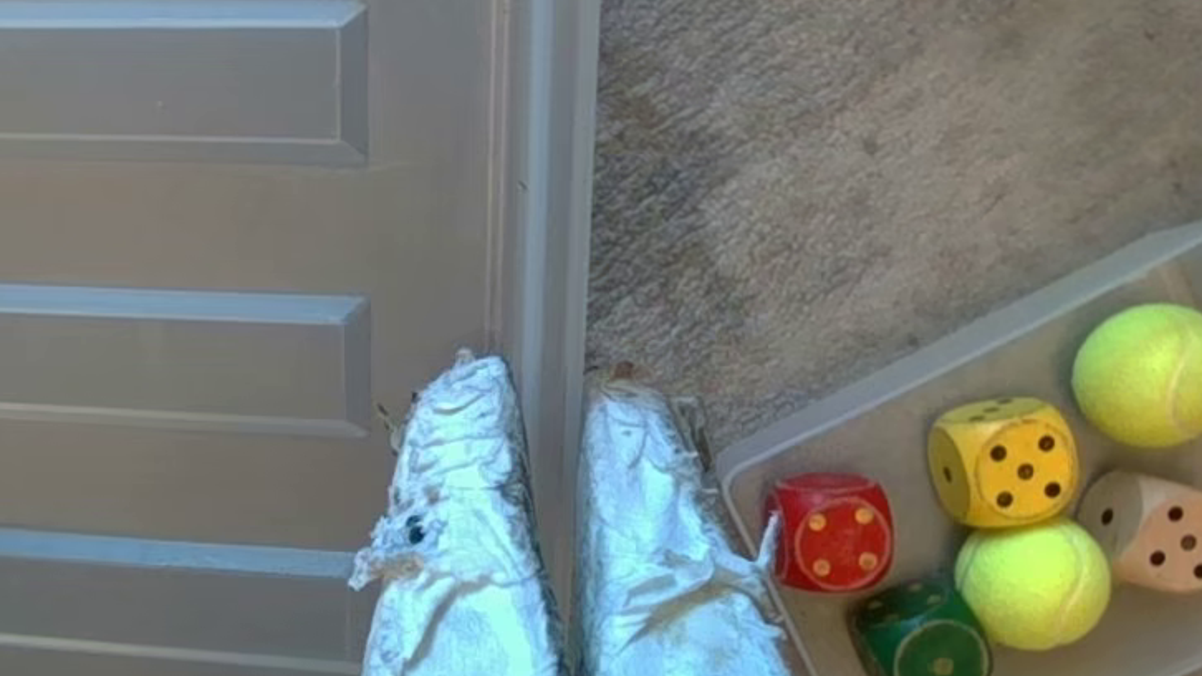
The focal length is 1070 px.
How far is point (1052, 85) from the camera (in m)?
0.492
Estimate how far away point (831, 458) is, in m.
0.512
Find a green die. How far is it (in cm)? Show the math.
Position in the image: (921, 648)
Edge pixels: (869, 675), (977, 621)
Size in the image = sqrt((977 - 869)^2 + (675 - 621)^2) = 121 px
Physical size: about 5.4 cm
Depth = focal length * physical size / size in the image = 1070 * 5.4 / 121 = 47.8 cm
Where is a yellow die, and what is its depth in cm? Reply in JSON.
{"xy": [1002, 463], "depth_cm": 46.9}
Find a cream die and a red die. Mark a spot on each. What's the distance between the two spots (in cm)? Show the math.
Cream die: pixel (1159, 531), depth: about 47.1 cm
Red die: pixel (828, 534), depth: about 47.7 cm
Difference in the image plane: about 14.7 cm
Depth difference = 47.7 - 47.1 = 0.6 cm
Straight-line distance = sqrt(difference in the image plane^2 + depth difference^2) = sqrt(14.7^2 + 0.6^2) = 14.7 cm
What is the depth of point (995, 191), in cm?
50.0
